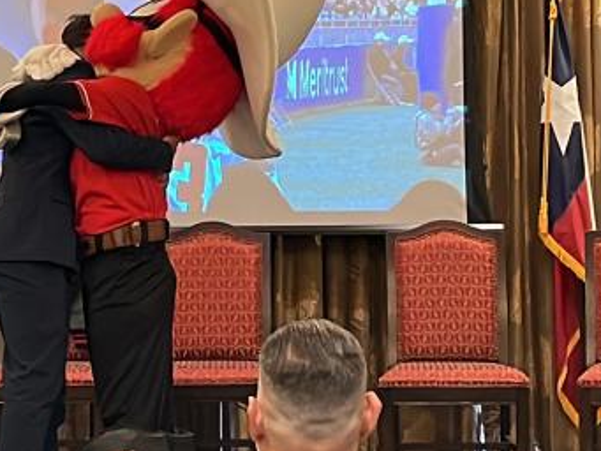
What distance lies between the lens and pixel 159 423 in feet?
15.9

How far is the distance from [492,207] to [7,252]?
2.79 metres

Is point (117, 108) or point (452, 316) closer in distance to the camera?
point (117, 108)

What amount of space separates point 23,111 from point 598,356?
2.76m

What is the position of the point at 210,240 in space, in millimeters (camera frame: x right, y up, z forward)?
(-337, -56, 6915)

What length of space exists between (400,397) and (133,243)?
1.83 m

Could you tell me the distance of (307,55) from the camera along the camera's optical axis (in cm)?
702

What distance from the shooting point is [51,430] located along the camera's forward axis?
485 centimetres

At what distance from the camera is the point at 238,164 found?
7075 millimetres

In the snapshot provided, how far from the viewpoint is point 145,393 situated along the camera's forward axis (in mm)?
4782

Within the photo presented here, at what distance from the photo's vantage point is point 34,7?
7.14 m

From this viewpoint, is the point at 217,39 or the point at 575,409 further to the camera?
the point at 575,409

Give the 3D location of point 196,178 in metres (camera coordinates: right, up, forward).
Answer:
(-0.40, 0.18, 7.11)

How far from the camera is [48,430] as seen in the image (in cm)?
483

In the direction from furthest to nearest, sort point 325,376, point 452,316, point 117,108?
point 452,316, point 117,108, point 325,376

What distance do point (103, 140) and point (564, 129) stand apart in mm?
2602

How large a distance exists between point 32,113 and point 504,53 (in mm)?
2804

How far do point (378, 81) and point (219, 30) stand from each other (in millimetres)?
2089

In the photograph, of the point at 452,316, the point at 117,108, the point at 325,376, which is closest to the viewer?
the point at 325,376

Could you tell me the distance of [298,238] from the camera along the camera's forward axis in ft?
23.5

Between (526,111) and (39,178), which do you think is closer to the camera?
(39,178)

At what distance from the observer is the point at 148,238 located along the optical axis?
483 centimetres

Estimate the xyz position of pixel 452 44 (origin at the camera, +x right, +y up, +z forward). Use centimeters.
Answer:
(57, 68, 698)
